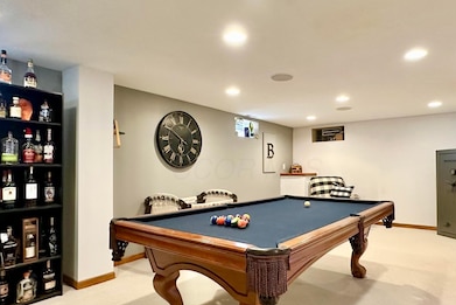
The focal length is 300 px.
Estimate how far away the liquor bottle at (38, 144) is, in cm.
276.8
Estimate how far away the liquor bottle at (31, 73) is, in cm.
266.2
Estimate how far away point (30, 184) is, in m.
2.689
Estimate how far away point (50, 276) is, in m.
2.772
